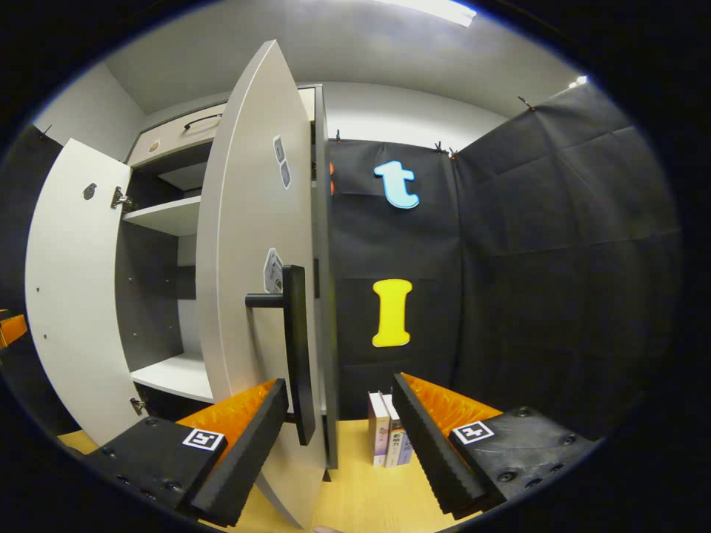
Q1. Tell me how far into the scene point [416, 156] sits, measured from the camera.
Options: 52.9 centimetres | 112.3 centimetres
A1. 112.3 centimetres

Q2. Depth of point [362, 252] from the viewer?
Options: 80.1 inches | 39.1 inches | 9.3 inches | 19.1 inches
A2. 39.1 inches

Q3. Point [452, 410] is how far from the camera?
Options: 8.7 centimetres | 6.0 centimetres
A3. 8.7 centimetres

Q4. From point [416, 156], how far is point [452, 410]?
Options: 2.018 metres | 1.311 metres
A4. 1.311 metres

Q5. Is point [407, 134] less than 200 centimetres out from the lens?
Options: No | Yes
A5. Yes

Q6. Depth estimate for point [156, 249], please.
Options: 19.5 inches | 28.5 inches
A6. 19.5 inches

